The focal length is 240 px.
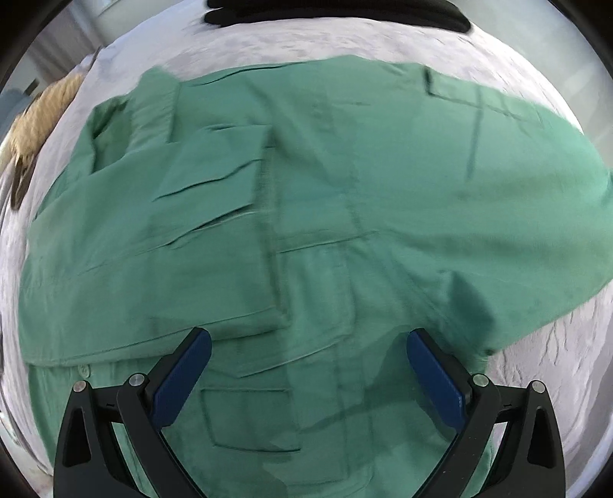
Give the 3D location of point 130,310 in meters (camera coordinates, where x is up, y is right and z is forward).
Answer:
(-0.025, -0.091, 0.094)

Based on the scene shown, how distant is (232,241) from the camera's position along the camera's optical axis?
9.7 centimetres

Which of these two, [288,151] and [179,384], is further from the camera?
[288,151]

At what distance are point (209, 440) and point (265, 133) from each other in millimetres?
155

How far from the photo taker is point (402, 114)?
9.9 centimetres

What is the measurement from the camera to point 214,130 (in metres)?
0.11

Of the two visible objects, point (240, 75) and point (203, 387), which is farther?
point (240, 75)

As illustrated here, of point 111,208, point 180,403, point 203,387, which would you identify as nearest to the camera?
point 180,403

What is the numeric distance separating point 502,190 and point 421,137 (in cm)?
5.0

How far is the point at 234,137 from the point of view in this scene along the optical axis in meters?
0.11

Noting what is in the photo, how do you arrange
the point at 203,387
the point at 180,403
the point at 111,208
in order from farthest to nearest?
the point at 111,208 → the point at 203,387 → the point at 180,403

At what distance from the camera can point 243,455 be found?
0.08 m

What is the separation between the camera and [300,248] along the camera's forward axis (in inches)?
3.86

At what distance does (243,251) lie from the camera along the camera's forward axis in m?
0.10

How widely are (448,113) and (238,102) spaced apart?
123 millimetres

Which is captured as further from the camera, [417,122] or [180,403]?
[417,122]

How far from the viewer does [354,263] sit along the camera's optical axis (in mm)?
95

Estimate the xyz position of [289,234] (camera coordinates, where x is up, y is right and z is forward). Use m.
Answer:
(0.012, -0.008, 0.097)

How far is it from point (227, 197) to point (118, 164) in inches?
4.19

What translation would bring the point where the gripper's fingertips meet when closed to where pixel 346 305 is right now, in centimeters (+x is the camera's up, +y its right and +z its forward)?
(1.7, 1.6, -3.8)

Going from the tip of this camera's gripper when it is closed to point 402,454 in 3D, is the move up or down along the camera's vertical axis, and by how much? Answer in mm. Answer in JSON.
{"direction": "down", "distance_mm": 50}

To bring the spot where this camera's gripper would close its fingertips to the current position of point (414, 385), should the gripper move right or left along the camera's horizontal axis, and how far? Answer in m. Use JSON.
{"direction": "right", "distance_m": 0.046}

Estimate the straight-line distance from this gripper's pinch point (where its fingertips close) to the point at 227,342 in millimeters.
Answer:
50

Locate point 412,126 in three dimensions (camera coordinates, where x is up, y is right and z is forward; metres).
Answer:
(0.069, 0.053, 0.098)

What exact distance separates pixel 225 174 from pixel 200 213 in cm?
2.2

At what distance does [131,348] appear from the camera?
89mm

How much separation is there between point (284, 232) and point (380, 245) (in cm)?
4.0
